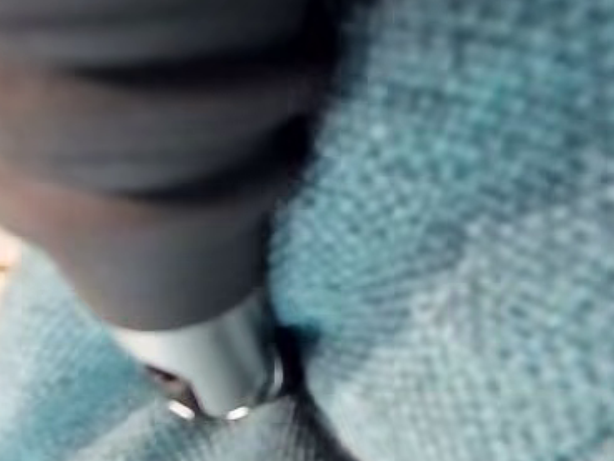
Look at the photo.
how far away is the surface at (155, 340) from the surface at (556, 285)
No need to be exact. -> Roughly 5 centimetres
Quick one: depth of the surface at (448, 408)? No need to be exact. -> Roughly 6 centimetres
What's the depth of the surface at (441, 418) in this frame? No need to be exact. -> Roughly 6 centimetres
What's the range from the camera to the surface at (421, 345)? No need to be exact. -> Roughly 6 centimetres
